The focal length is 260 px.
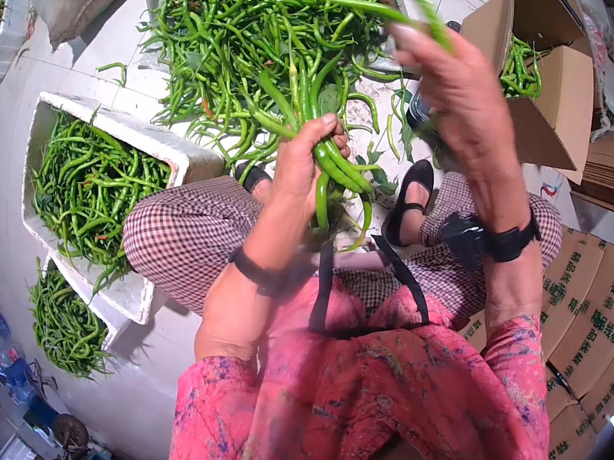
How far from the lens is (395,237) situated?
63.9cm

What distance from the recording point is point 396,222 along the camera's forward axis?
0.640 metres

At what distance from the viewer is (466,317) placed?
379 millimetres

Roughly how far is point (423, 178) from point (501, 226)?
48.0 centimetres

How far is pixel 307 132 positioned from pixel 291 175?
4.8 cm

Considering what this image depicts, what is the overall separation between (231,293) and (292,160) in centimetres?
16.9

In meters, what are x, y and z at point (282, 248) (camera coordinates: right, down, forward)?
(-0.028, 0.021, 0.292)

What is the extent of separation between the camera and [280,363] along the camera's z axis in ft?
0.867

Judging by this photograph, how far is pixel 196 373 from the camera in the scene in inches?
9.59

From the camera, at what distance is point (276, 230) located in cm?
28.6

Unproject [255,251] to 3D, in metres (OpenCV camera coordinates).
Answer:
(-0.058, 0.025, 0.291)

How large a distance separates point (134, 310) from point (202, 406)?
463 millimetres

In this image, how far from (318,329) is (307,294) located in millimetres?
72

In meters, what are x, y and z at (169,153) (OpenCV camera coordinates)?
(-0.245, -0.135, 0.402)

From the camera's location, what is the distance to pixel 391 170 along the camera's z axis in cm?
65.1

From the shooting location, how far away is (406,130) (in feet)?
1.990

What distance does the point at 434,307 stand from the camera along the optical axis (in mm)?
376
